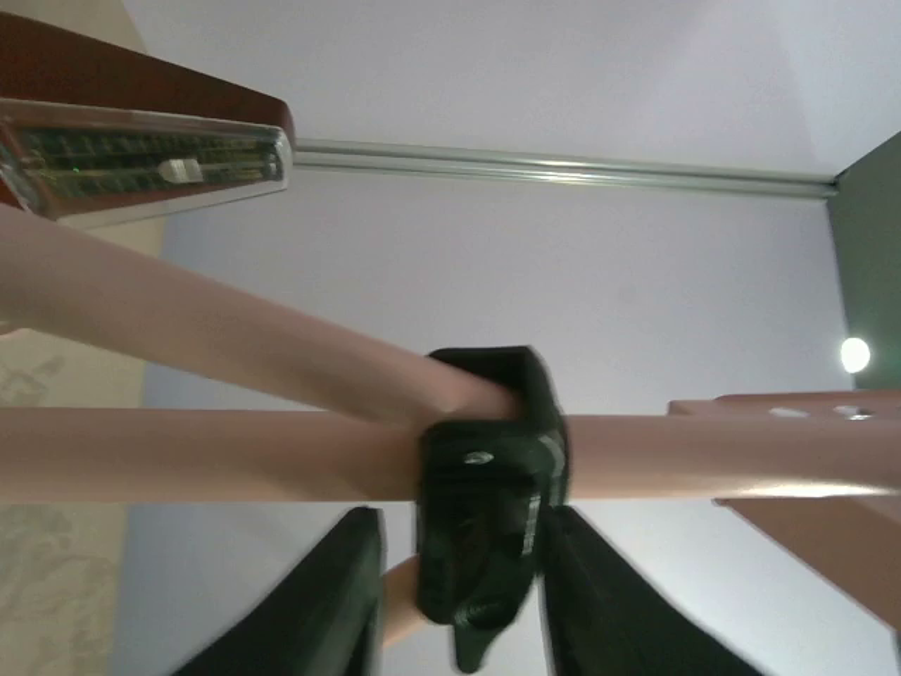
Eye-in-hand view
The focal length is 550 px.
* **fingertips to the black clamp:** 1.2 cm
